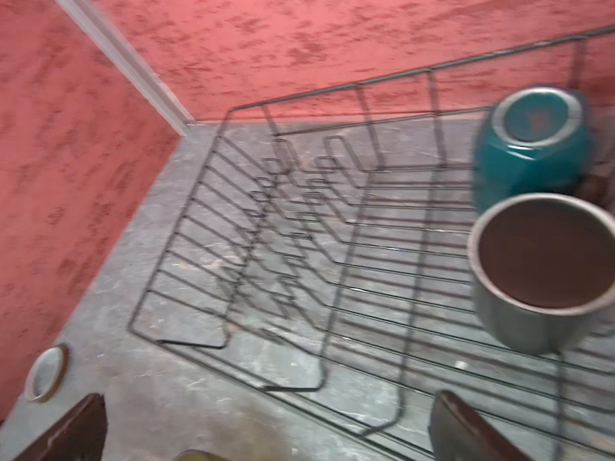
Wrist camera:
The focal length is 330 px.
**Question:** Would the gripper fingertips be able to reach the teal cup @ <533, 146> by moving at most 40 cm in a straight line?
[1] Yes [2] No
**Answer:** 1

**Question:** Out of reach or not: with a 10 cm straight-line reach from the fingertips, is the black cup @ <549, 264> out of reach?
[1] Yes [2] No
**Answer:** 1

